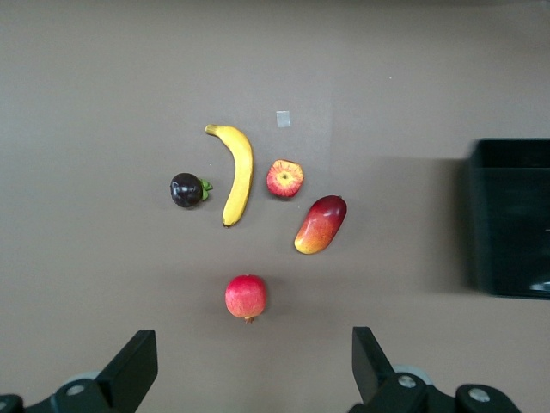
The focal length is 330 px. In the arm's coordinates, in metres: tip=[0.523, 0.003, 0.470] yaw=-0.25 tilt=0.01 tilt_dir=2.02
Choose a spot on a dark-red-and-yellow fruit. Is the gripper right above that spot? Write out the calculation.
Dark-red-and-yellow fruit: at (327, 212)
Going straight down, the gripper lands at: (274, 223)
Offset right in the picture ≈ 0.094 m
Offset up in the picture ≈ 0.022 m
Picture right, in the arm's axes = (cos(yaw), sin(yaw)) = (cos(-0.25), sin(-0.25)) = (0.969, -0.247)
Picture up, in the arm's axes = (-sin(yaw), cos(yaw)) = (0.247, 0.969)
Move = offset right * picture right + offset up * picture up = 0.094 * (0.969, -0.247) + 0.022 * (0.247, 0.969) = (0.097, -0.002) m
New position = tip + move = (0.523, 0.003) + (0.097, -0.002) = (0.620, 0.001) m
Distance to move = sqrt(0.097^2 + (-0.002)^2) = 0.097 m
Lined up (within 0.02 m)? 0.097 >= 0.02, so no
